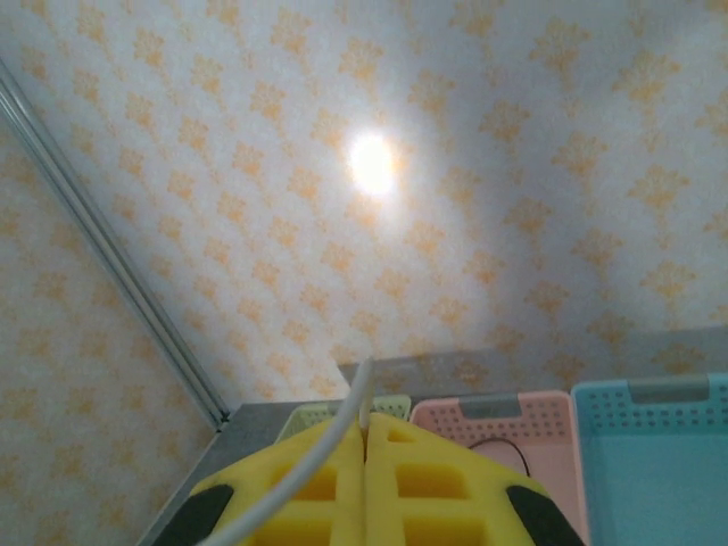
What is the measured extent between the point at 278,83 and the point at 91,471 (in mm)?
696

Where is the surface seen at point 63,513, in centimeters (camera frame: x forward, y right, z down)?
(69.1, -47.9, 38.3)

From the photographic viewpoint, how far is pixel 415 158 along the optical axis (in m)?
0.58

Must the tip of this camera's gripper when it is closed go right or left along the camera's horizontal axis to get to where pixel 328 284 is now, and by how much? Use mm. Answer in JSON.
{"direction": "left", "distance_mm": 66}

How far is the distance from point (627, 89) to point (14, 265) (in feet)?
2.88

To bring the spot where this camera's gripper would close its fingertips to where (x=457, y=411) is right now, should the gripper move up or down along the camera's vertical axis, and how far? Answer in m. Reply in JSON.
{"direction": "down", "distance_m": 0.160}

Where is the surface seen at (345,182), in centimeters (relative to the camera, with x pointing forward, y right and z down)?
(62.4, -3.3, -12.2)

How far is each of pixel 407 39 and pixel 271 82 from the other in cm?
19.1

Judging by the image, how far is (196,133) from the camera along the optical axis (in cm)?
66.1

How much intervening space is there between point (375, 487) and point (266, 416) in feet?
2.89

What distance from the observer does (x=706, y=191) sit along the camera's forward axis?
1.601 feet

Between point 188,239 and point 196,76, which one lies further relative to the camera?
point 188,239

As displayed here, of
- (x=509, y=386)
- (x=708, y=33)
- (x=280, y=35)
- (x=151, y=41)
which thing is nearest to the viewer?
(x=708, y=33)

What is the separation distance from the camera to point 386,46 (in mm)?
520

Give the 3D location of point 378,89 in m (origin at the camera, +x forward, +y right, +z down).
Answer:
(0.548, 0.012, -0.222)

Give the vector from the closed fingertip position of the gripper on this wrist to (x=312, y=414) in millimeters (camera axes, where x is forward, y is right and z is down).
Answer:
(625, -92, 200)

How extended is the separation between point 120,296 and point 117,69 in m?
0.40

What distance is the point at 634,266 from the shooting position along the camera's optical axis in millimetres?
555

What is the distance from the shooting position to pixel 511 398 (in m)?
0.58

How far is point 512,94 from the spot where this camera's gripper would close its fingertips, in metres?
0.50

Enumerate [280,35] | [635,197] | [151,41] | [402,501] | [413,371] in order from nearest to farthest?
[402,501] → [635,197] → [280,35] → [151,41] → [413,371]

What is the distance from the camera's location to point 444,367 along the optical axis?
28.83 inches

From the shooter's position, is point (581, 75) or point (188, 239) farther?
point (188, 239)

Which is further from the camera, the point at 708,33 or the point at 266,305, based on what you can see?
the point at 266,305

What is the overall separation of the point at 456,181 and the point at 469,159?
0.03 metres

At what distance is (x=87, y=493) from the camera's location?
28.58 inches

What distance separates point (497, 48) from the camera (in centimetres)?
48.6
